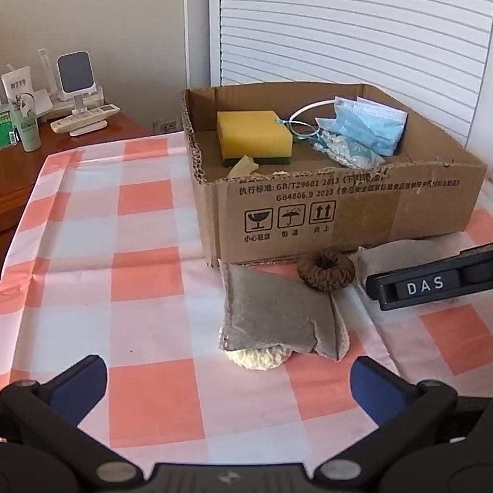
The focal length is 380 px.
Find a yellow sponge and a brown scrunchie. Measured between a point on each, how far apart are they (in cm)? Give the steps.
Yellow sponge: at (254, 134), depth ~ 35.8 cm
Brown scrunchie: at (328, 270), depth ~ 25.5 cm
Offset across the image ~ 13.9 cm
Depth offset = 35.8 - 25.5 = 10.3 cm
Total distance = sqrt(offset across the image**2 + depth offset**2) = sqrt(13.9**2 + 10.3**2) = 17.3 cm
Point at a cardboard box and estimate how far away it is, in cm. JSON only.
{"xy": [319, 203], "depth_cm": 26.3}
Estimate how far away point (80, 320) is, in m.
0.255
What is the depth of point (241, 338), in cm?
21.6
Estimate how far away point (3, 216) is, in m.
0.496
